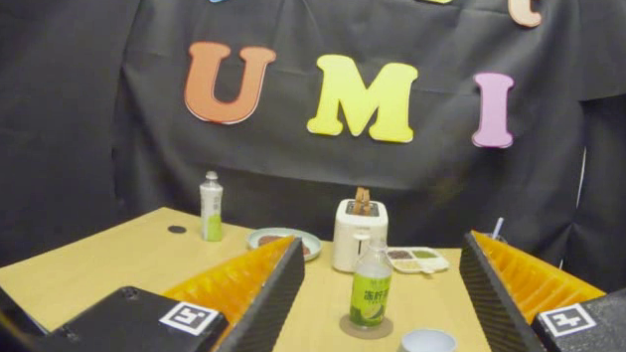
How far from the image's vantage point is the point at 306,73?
1.01 metres

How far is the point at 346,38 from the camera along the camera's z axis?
994 mm

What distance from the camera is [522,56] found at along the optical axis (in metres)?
0.92

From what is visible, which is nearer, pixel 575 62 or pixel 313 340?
pixel 313 340

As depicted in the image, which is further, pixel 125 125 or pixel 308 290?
pixel 125 125

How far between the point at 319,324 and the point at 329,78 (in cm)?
83.0

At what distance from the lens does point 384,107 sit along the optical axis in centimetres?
99.6

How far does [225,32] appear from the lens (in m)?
1.00

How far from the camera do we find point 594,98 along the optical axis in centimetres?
81.9

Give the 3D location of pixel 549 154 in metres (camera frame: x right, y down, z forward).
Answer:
(0.863, -0.051, 0.951)

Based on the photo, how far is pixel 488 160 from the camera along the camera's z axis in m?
0.98

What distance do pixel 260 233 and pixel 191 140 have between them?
0.41m

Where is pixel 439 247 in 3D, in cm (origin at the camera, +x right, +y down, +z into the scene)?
(41.4, 29.6, 102.2)

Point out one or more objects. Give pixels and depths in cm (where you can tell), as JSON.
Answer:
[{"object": "round brown coaster", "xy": [366, 327], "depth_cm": 52.1}, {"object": "small divided tray", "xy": [419, 260], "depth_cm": 80.7}, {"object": "plate", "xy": [312, 253], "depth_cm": 82.2}, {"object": "white toaster", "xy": [359, 234], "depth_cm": 73.0}, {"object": "wooden table", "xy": [92, 275]}]

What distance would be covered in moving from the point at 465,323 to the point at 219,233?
2.084 ft

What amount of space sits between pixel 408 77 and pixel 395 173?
14.71 inches

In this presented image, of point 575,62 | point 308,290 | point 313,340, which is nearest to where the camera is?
point 313,340

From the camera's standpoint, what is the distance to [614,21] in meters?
0.64
